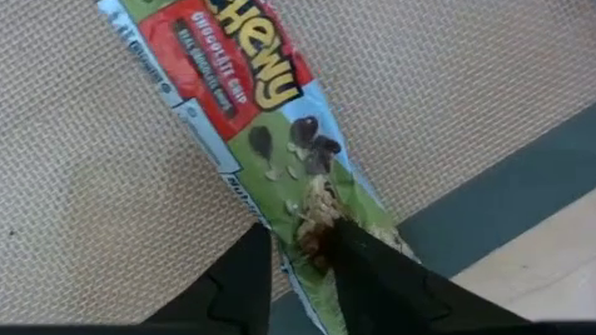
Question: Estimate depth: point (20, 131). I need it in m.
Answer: 0.102 metres

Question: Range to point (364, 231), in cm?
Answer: 10.0 centimetres

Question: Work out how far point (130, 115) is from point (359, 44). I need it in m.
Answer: 0.066 metres

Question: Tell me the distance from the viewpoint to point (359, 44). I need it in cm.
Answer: 11.5 centimetres

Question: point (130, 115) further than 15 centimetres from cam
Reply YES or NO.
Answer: NO

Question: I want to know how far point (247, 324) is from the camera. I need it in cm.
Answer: 6.0 centimetres

